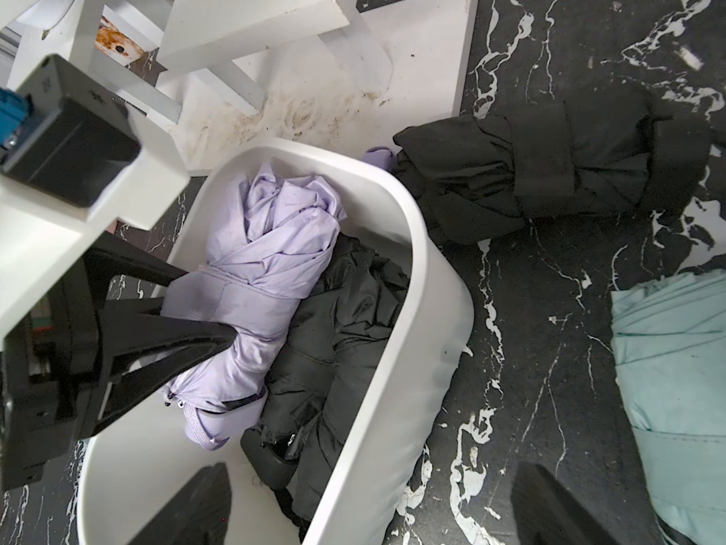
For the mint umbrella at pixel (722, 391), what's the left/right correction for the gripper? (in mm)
Right by 147 millimeters
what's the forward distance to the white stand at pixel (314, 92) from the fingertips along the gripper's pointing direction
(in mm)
363 millimeters
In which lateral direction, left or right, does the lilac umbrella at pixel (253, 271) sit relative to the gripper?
Left
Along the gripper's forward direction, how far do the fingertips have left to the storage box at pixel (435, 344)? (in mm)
104 millimeters
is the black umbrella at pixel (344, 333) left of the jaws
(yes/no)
Yes
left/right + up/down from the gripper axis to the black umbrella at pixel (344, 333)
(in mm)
Left by 20 millimeters, then down by 66 millimeters
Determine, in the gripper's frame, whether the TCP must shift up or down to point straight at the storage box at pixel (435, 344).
Down
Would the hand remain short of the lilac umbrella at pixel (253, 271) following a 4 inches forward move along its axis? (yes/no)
Yes
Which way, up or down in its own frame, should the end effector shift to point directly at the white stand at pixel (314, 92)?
Up
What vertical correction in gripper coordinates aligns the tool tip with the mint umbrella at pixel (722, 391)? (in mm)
Down by 30 millimeters
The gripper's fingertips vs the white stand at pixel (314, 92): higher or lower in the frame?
Lower
